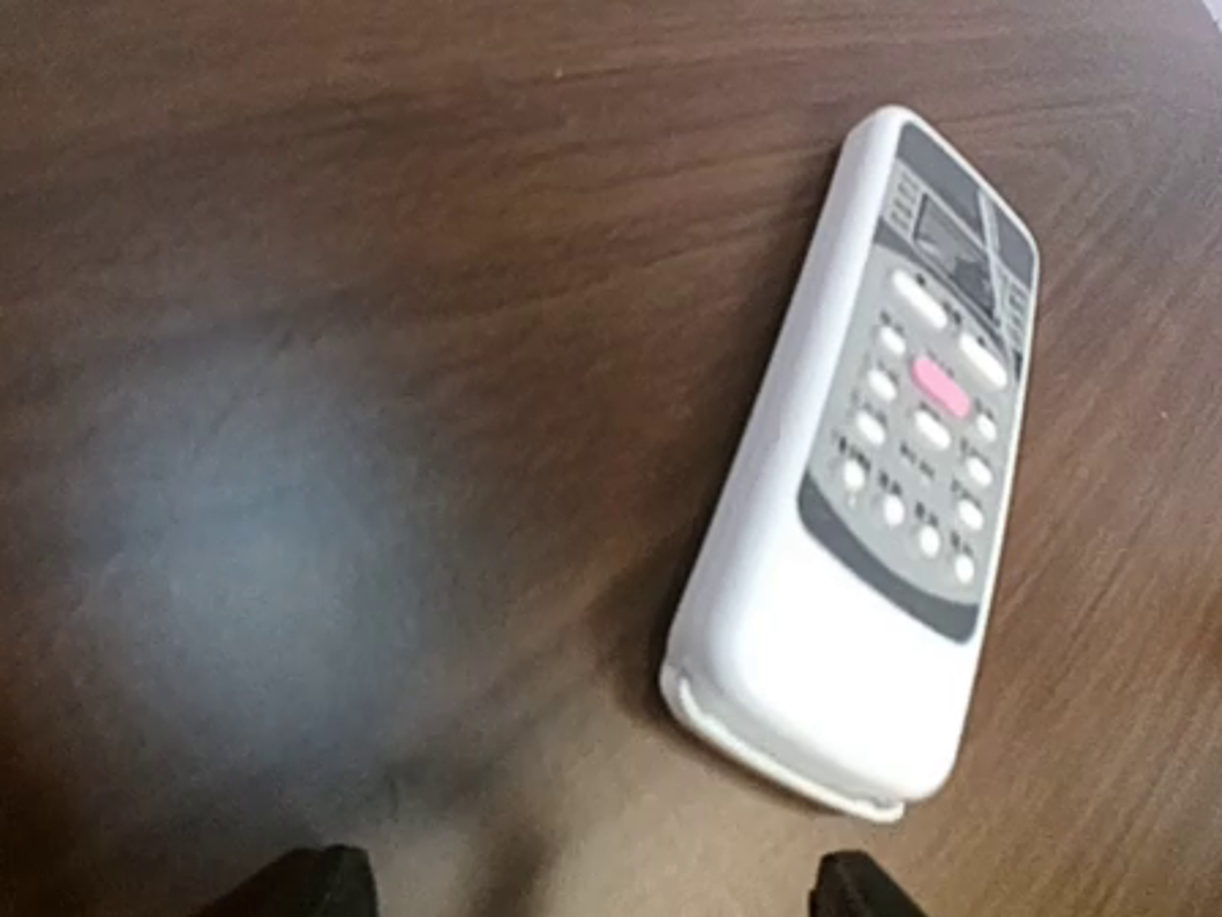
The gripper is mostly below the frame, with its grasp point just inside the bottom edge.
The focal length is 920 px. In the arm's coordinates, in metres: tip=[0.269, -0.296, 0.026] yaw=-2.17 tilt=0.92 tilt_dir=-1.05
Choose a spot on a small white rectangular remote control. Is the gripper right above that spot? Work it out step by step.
Small white rectangular remote control: at (830, 618)
Going straight down, the gripper lands at: (516, 875)
Offset right in the image: about 0.040 m
Offset up in the image: about 0.036 m
Image right, in the arm's axes = (cos(yaw), sin(yaw)) = (cos(-2.17), sin(-2.17)) = (-0.564, -0.826)
Image up, in the arm's axes = (-sin(yaw), cos(yaw)) = (0.826, -0.564)
Move = offset right * image right + offset up * image up = 0.040 * (-0.564, -0.826) + 0.036 * (0.826, -0.564) = (0.007, -0.053) m
New position = tip + move = (0.269, -0.296) + (0.007, -0.053) = (0.276, -0.349) m
Length of the move = sqrt(0.007^2 + (-0.053)^2) = 0.053 m
Lined up (within 0.02 m)? 0.053 >= 0.02, so no
